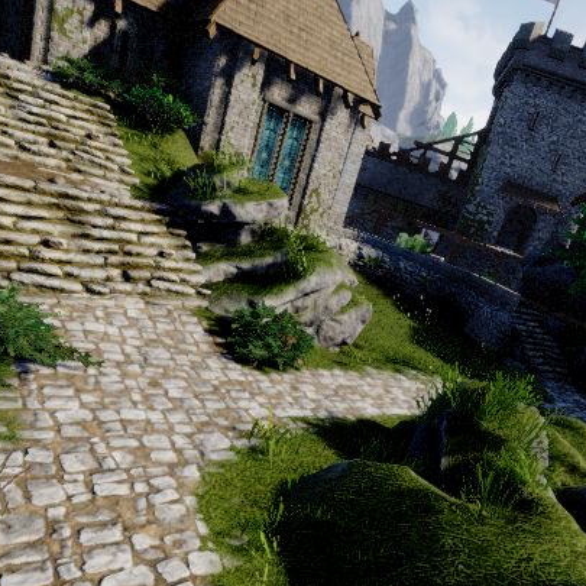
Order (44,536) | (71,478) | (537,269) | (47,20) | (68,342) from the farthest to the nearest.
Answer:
(537,269)
(47,20)
(68,342)
(71,478)
(44,536)

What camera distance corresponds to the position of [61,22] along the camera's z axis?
16.4 m

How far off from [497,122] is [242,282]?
3574 cm

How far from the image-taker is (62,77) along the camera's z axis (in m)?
15.3

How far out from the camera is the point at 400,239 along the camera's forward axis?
100 feet

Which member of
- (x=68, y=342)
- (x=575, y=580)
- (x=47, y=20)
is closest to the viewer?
(x=575, y=580)

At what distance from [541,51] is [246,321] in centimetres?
3912

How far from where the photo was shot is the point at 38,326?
21.7 feet

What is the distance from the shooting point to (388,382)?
11512mm

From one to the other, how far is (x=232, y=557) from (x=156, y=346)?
5113 millimetres

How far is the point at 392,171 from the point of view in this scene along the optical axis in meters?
43.0

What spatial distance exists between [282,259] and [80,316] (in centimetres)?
510

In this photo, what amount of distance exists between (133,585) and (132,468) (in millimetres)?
1715

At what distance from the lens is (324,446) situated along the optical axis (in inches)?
293

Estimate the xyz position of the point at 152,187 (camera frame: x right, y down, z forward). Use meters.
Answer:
(-3.82, -2.88, 14.02)

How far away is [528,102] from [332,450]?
40407 mm

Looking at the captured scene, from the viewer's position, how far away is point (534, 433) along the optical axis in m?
7.17

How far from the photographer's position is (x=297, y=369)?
10.4m

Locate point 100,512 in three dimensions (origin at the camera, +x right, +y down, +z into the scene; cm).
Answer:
(-192, 225, 483)

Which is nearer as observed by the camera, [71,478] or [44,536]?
[44,536]

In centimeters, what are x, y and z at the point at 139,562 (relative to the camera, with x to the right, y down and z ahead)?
(-141, 252, 433)

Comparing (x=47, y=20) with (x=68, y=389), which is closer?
(x=68, y=389)

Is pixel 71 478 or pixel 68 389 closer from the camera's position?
pixel 71 478
